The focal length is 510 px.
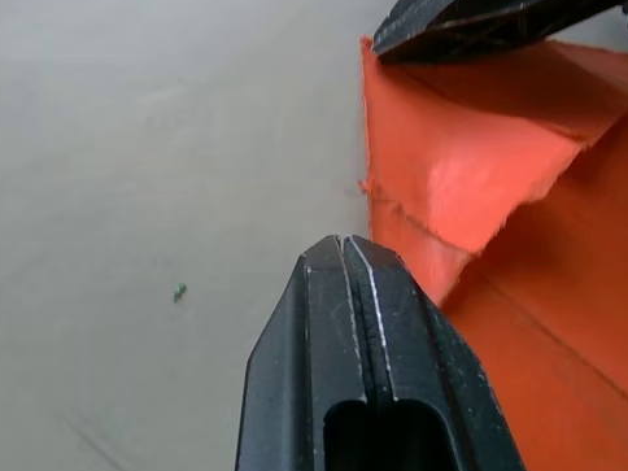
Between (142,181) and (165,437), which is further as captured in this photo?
(142,181)

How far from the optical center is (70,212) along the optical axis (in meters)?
0.113

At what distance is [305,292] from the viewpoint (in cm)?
7.3

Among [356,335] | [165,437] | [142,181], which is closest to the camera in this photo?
[356,335]

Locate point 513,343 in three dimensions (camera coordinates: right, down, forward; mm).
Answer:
(39, 21, 100)

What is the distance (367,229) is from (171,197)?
0.045 m

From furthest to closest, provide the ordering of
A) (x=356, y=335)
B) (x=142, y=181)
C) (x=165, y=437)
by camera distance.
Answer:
1. (x=142, y=181)
2. (x=165, y=437)
3. (x=356, y=335)

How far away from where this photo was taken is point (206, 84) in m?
0.132

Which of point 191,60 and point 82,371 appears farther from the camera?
point 191,60

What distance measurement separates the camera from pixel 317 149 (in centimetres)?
12.5

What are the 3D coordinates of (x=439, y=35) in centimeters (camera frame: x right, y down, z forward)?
(3.3, -5.3, 13.4)

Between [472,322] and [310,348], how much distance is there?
0.050 metres

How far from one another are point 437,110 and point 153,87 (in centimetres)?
7.4

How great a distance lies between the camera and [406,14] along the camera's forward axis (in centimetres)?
13.6

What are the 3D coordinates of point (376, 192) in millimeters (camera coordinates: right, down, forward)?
(14, -10, 118)

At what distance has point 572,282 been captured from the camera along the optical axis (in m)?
0.109

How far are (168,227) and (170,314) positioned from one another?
0.020 m

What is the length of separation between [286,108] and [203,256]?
0.045m

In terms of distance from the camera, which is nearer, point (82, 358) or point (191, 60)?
point (82, 358)

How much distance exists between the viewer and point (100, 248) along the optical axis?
0.110 m

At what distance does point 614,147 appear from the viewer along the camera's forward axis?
127mm

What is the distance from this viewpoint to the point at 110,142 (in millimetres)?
123
